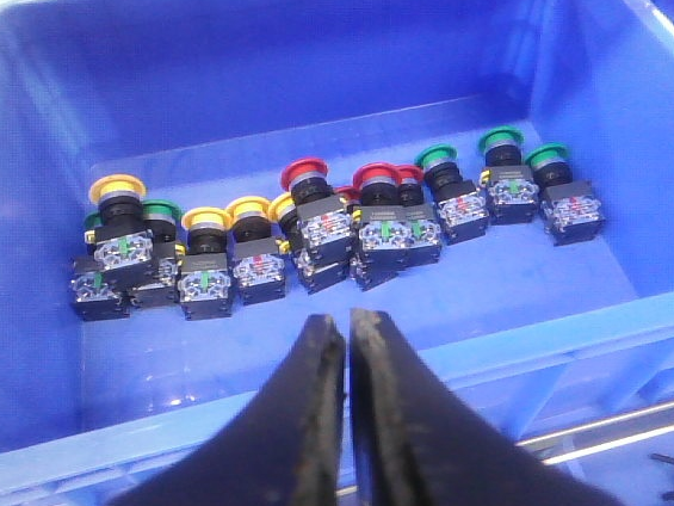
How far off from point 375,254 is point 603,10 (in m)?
0.231

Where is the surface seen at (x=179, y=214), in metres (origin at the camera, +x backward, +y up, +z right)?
(-0.454, 0.030, -0.122)

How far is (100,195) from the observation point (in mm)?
422

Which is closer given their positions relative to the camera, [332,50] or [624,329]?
[624,329]

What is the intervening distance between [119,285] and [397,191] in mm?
207

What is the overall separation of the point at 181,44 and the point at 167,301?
191mm

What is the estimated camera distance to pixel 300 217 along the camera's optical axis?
1.350 ft

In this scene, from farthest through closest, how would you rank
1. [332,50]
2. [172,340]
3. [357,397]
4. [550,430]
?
[332,50], [172,340], [550,430], [357,397]

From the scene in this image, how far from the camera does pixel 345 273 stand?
17.32 inches

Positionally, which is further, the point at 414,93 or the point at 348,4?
the point at 414,93

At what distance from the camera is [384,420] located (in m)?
0.085

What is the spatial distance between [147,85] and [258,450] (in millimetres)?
439

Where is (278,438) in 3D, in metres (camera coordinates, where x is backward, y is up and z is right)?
(-0.075, -0.023, -0.007)

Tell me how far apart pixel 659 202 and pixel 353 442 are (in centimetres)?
34.2

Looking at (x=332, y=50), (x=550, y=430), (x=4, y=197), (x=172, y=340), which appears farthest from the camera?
(x=332, y=50)

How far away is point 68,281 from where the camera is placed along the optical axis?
416 mm

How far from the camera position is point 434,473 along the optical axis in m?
0.064

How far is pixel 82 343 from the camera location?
42.1cm

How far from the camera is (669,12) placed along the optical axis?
0.405 metres

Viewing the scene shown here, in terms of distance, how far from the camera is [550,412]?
37.7 centimetres

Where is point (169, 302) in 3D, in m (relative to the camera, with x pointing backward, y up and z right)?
(-0.431, -0.036, -0.121)

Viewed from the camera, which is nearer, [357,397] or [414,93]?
[357,397]

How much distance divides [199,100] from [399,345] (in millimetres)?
420
